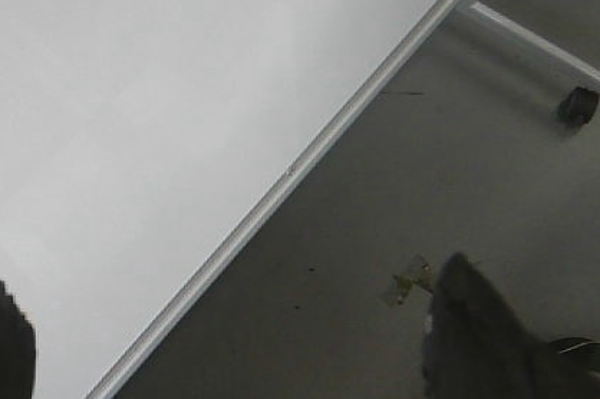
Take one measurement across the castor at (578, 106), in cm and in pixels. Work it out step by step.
Real size ≈ 7.3 cm
Endpoints: (565, 125), (591, 89)
Apparent size = sqrt((591 - 565)^2 + (125 - 89)^2) = 44 px
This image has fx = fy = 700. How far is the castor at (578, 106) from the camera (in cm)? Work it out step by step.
Distance = focal length * real size / apparent size = 700 * 7.3 / 44 = 116.1 cm
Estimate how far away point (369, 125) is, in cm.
126.7
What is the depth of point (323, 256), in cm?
118.5
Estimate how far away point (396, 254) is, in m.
1.176
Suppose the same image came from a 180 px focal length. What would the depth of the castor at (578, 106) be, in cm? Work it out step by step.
Distance = focal length * real size / apparent size = 180 * 7.3 / 44 = 29.9 cm
